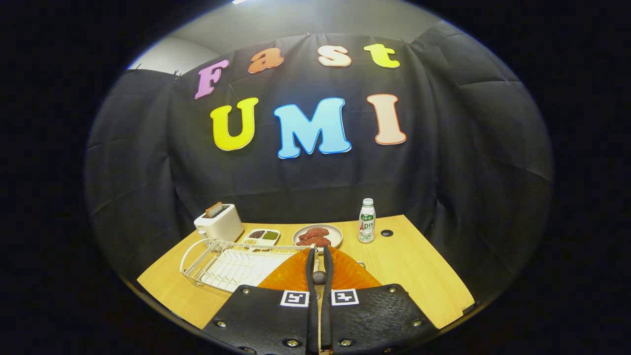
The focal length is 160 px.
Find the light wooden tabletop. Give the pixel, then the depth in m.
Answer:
(419, 271), 0.353 m

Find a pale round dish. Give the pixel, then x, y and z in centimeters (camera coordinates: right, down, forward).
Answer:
(336, 236), at (6.5, 24.4, 62.2)

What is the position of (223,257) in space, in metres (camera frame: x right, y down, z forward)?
(-0.380, 0.327, 0.483)

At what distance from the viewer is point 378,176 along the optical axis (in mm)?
734

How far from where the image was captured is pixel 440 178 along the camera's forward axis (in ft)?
2.302

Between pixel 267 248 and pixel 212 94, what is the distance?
0.983 m

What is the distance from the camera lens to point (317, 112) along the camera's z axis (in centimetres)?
67.7

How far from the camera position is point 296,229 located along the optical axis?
0.727 meters

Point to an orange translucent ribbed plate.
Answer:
[344, 273]

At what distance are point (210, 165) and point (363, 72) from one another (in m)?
1.001

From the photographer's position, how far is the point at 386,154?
2.321 ft

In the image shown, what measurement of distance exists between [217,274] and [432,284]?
673 mm

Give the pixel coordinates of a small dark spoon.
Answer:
(319,276)

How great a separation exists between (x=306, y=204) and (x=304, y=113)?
0.502 meters

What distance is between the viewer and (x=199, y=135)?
0.705 m

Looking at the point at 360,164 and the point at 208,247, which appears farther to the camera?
the point at 360,164

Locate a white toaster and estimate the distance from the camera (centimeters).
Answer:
[219,225], 53.5 centimeters

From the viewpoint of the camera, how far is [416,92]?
2.004 feet

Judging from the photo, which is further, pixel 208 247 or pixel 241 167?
pixel 241 167

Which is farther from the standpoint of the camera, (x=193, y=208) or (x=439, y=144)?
(x=193, y=208)

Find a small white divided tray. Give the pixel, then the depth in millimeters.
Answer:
(262, 236), 646 millimeters

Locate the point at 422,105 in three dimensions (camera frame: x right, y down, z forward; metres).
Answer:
(0.532, -0.470, 0.624)

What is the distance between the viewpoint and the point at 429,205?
763 millimetres
